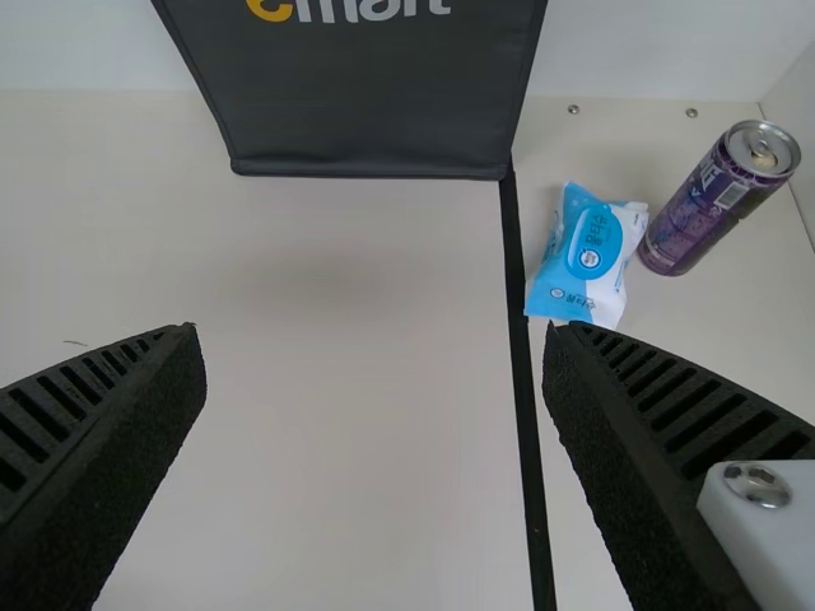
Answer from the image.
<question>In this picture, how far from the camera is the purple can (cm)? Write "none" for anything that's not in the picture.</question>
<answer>~39.1 cm.</answer>
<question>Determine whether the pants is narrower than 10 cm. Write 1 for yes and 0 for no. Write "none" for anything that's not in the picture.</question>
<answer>none</answer>
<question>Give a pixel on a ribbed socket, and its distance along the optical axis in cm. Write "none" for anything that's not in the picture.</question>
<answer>none</answer>
